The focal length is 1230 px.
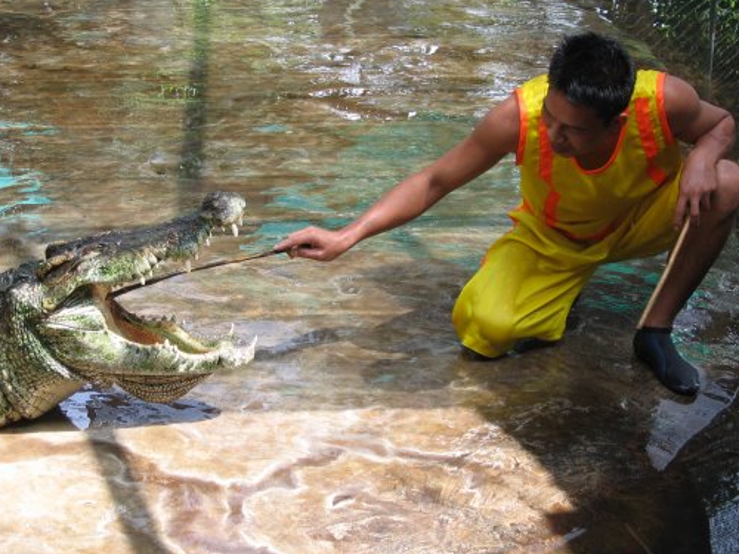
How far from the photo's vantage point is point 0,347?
3431 millimetres

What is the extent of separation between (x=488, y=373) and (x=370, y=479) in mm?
784

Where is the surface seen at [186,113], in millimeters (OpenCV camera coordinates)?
(-961, -864, 6430)

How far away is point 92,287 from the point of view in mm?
3363

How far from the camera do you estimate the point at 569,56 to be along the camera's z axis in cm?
341

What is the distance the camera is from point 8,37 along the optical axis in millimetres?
7941

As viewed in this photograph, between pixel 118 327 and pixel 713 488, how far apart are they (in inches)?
66.0

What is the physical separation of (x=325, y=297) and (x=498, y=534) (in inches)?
59.7

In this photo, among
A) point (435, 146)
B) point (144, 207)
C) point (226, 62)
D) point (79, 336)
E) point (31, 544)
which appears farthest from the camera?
point (226, 62)

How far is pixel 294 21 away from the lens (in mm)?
8718

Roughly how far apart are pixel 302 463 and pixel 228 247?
5.28ft

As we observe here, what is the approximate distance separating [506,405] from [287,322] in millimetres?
862

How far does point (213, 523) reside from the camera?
2.90 metres

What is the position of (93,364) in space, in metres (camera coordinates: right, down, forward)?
(-0.76, 0.24, 3.35)

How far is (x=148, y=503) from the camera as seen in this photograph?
297 cm

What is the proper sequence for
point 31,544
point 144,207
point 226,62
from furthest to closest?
point 226,62, point 144,207, point 31,544

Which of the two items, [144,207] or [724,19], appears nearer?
[144,207]

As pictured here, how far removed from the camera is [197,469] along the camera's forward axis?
3135 mm

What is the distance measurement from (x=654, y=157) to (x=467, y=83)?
3.49 m

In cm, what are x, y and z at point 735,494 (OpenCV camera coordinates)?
(93, 55, 317)

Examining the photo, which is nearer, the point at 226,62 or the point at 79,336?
the point at 79,336

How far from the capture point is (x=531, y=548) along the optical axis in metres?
2.88

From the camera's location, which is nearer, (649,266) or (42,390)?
(42,390)
